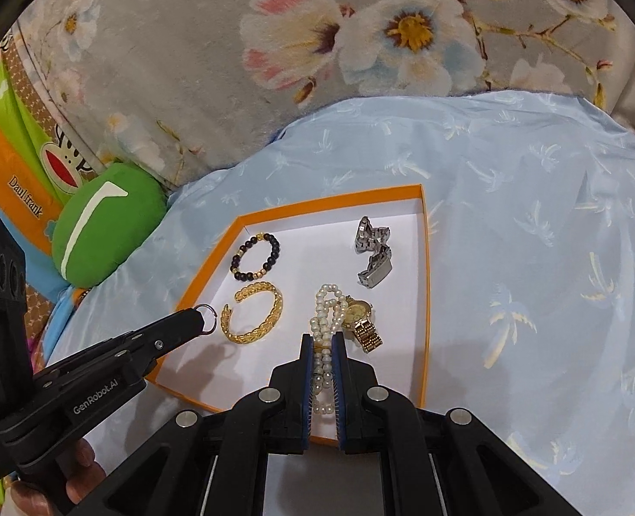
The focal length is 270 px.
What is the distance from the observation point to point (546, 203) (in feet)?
0.579

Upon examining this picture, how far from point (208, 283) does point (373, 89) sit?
0.368 m

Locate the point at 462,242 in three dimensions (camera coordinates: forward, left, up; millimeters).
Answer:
(191, -115, 14)

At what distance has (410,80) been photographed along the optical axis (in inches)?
12.93

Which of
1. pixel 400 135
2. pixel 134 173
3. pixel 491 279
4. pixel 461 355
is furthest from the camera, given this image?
pixel 134 173

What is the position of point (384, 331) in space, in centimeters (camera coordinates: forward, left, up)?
(16.5, -4.4, -4.7)

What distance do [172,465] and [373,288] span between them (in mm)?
173

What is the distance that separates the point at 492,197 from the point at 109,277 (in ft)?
2.233

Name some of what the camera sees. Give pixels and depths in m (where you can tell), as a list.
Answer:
- thin silver ring [208,319]
- gold watch [363,319]: 0.160 m
- green cushion [105,232]: 0.467 m
- gold bangle [254,315]
- white pearl strand [328,310]
- silver watch [377,255]: 0.205 m

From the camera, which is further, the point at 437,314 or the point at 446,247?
the point at 446,247

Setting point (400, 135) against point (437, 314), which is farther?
point (400, 135)

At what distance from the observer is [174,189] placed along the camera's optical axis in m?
0.575

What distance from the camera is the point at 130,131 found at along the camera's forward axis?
437 mm

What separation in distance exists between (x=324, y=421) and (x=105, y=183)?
70.9 centimetres

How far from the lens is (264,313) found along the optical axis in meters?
0.217

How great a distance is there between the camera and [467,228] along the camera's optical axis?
19.8 cm

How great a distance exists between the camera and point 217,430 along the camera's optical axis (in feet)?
0.200

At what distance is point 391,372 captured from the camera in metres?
0.143
